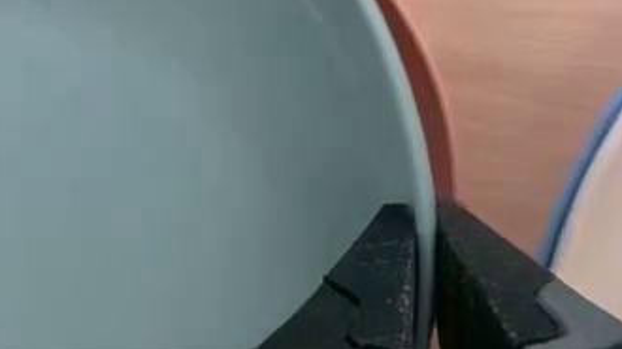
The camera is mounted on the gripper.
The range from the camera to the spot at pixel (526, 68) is 6 in.
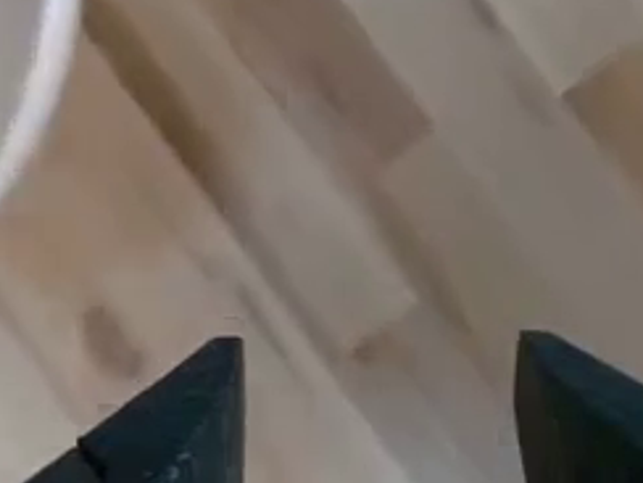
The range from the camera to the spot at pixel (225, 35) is 13 in.
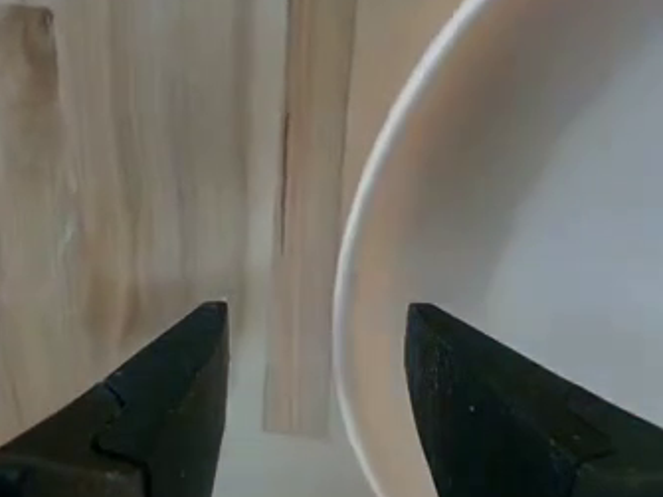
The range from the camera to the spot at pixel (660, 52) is 4 in.
